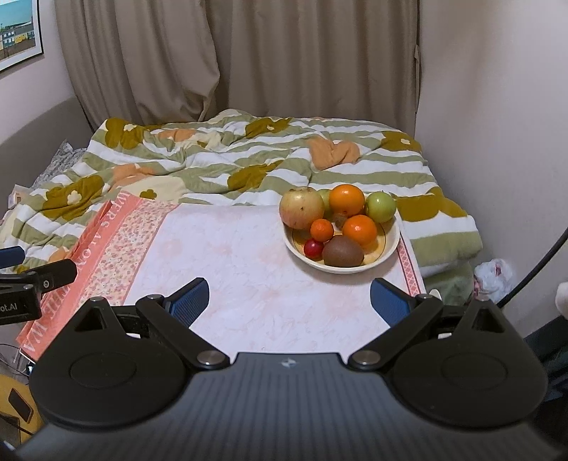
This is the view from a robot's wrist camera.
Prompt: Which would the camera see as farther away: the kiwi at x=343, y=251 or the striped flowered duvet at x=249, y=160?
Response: the striped flowered duvet

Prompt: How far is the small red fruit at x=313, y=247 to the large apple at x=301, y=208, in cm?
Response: ~6.3 centimeters

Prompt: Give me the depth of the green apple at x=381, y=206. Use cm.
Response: ~41.5 centimeters

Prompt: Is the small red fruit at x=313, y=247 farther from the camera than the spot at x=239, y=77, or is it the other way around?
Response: the spot at x=239, y=77

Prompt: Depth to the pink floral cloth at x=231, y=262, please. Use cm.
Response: ~42.3 centimeters

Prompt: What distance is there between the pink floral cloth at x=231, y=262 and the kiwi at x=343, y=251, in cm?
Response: ~18.0 centimeters

